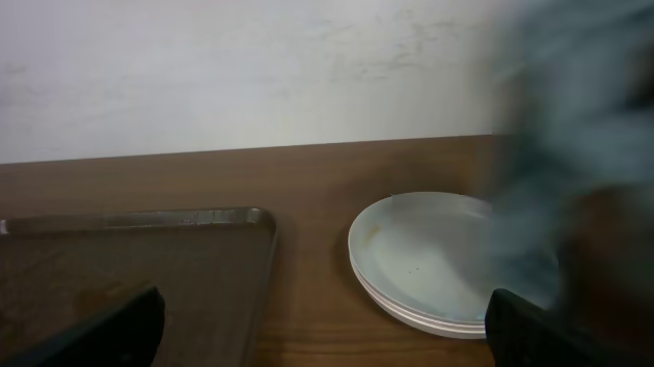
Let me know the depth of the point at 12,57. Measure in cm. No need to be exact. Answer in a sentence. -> The depth of the point at 12,57 is 55 cm.
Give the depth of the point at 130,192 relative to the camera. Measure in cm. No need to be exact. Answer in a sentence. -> Relative to the camera, the point at 130,192 sits at a depth of 51 cm.
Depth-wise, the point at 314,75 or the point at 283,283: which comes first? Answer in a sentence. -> Comparing how far the point at 314,75 and the point at 283,283 are from the camera, the nearer is the point at 283,283.
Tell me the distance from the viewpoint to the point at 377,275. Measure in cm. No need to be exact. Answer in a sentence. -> The distance between the lens and the point at 377,275 is 32 cm.
